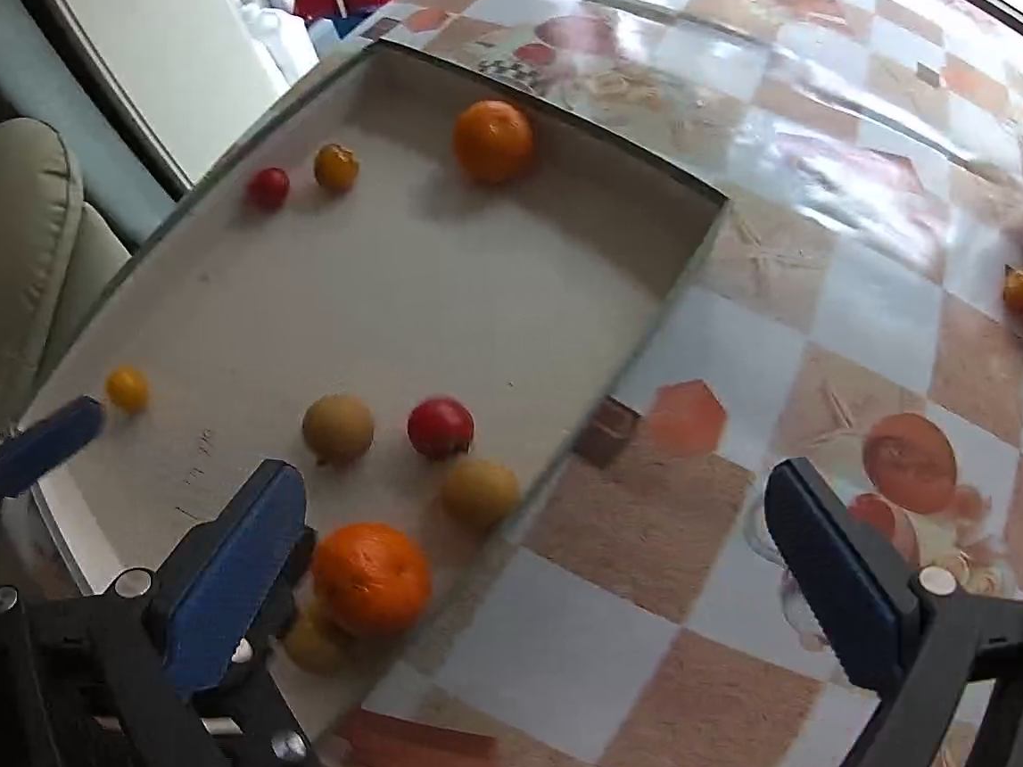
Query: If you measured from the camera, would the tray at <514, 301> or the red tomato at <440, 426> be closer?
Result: The red tomato.
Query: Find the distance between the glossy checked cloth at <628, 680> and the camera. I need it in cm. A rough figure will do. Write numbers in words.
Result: Sixteen centimetres.
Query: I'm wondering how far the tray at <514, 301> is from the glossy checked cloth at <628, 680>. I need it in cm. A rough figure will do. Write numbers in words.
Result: Fifteen centimetres.
